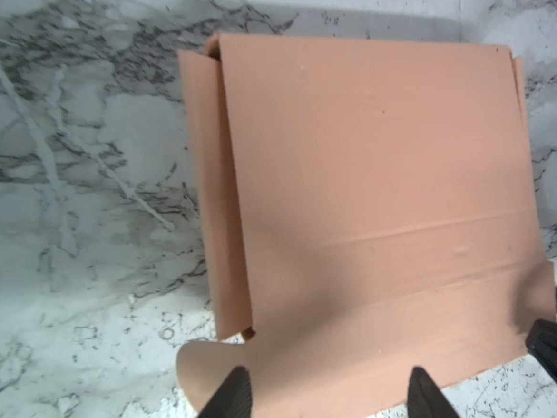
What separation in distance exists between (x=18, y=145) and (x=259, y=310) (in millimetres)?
121

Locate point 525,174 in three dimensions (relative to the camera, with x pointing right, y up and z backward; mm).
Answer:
(122, 16, -140)

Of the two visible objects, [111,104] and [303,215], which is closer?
[303,215]

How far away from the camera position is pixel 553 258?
0.201 meters

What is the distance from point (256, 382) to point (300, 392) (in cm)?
1.6

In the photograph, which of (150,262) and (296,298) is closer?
(296,298)

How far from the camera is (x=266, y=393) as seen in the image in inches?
4.51

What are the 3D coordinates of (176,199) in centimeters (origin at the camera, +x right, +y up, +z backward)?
(-4.7, 0.4, -16.1)

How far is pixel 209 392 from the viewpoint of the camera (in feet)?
0.399

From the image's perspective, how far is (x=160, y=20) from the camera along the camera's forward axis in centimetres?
15.9

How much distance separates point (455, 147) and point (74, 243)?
173 mm

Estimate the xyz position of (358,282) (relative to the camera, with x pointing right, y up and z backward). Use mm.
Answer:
(32, -26, -121)

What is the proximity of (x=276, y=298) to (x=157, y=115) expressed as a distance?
0.099 m

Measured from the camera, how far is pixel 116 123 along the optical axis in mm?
156

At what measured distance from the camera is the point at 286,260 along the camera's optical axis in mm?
117

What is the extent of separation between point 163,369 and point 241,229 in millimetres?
86

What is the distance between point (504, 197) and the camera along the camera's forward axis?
0.137 m

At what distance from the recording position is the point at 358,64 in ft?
0.421

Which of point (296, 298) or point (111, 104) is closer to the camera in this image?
point (296, 298)

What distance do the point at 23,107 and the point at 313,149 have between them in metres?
0.124

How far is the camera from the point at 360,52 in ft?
0.423
